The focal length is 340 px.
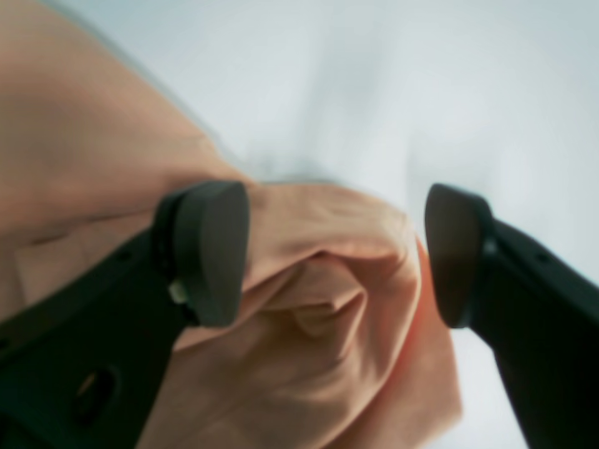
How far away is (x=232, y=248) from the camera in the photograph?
3.96 inches

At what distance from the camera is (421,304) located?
16.0cm

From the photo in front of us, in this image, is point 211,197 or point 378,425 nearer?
point 211,197

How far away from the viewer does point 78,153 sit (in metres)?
0.16

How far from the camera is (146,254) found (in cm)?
7.8

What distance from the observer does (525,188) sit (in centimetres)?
17.2

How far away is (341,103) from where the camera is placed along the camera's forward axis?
0.18m

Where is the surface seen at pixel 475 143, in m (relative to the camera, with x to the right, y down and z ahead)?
(0.096, -0.044, 0.177)

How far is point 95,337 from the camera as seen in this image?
0.07 metres

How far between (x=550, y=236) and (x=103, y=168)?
22.0 cm

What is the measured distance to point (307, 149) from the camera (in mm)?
179

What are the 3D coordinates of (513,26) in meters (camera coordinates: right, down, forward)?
(0.126, -0.117, 0.189)

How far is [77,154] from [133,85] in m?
0.04

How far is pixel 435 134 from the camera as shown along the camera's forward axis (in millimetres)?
179

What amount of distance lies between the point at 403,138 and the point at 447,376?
0.398ft

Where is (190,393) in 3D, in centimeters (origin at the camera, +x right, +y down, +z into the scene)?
(-4.7, 7.3, 15.4)

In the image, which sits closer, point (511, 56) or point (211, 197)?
point (211, 197)

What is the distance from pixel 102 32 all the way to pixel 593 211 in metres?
0.28

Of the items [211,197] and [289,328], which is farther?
[289,328]

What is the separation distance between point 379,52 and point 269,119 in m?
0.07

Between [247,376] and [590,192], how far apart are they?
0.659 ft
